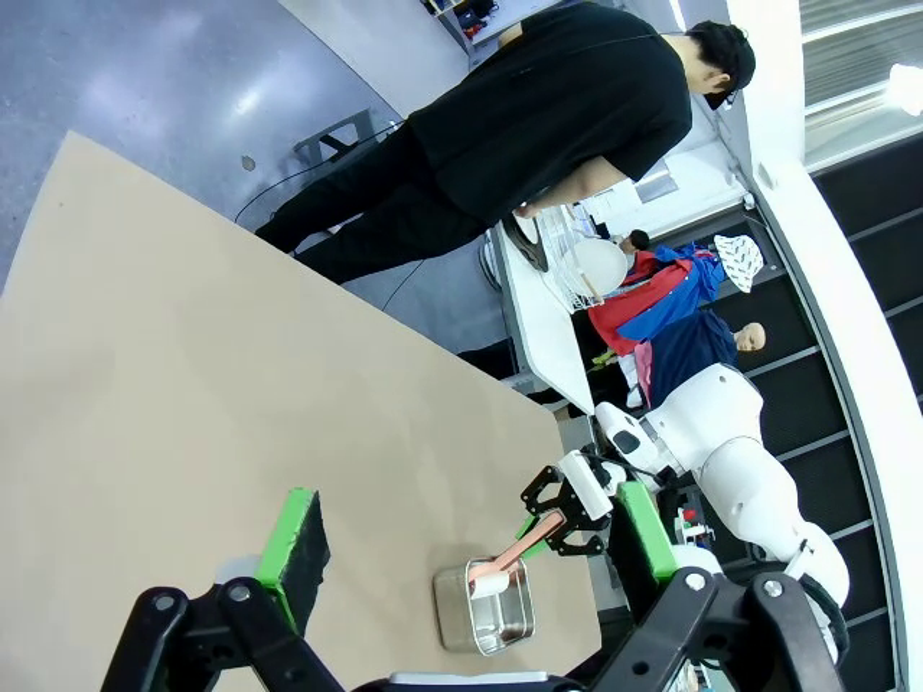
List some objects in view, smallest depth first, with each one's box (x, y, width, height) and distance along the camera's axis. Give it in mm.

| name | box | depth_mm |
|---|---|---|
| silver metal container | [433, 558, 102, 98] | 658 |
| white plate | [564, 239, 65, 58] | 1838 |
| white dish rack | [536, 206, 68, 108] | 1878 |

